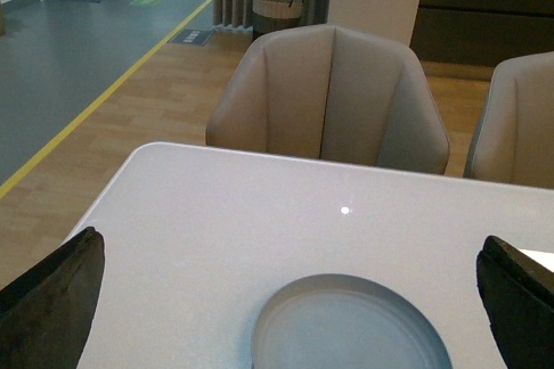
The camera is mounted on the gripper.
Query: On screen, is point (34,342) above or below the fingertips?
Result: below
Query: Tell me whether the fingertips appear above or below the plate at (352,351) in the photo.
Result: above
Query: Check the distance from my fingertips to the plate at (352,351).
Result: 433 millimetres
